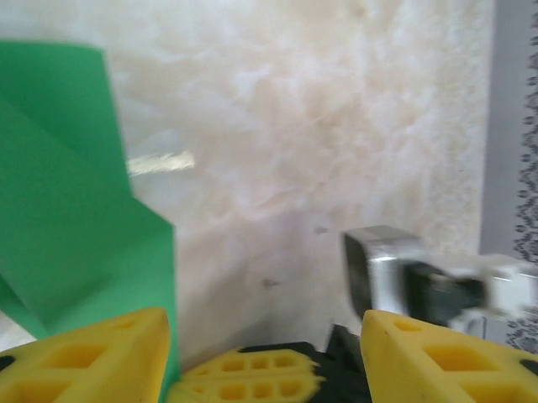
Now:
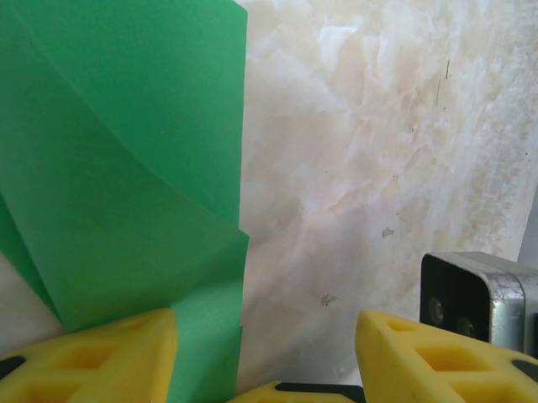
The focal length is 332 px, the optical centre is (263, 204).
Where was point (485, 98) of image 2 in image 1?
[403, 122]
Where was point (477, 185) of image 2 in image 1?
[411, 195]
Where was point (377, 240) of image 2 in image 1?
[311, 236]
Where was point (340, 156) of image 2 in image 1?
[264, 165]
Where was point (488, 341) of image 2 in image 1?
moved
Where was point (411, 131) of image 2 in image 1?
[330, 147]
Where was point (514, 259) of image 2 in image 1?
[475, 270]
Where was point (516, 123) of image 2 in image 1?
[442, 144]
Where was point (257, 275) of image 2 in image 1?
[201, 254]
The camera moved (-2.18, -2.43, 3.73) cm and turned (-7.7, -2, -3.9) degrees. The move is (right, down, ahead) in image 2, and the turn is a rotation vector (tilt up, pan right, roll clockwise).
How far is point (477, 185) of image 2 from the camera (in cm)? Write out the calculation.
In image 1: (411, 195)
Lens distortion: small
With the camera's turn undone = (411, 195) rotated by (7.7, 2, 3.9) degrees = (429, 160)
Parallax in x = 429 - 477 = -48 px
Pixels from centre = 429 - 263 = 166 px
Depth = (focal length * move right - pixels from centre * move ahead) / parallax = (332 * (-2.18) - 166 * 3.73) / (-48) = (-723.76 - 619.18) / (-48) = -1342.94 / (-48) = 28.0 cm
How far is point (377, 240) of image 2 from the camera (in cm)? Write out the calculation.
In image 1: (311, 236)
Lens distortion: small
With the camera's turn undone = (311, 236) rotated by (7.7, 2, 3.9) degrees = (322, 195)
Parallax in x = 322 - 377 = -55 px
Pixels from centre = 322 - 263 = 59 px
Depth = (focal length * move right - pixels from centre * move ahead) / parallax = (332 * (-2.18) - 59 * 3.73) / (-55) = (-723.76 - 220.07) / (-55) = -943.83 / (-55) = 17.2 cm
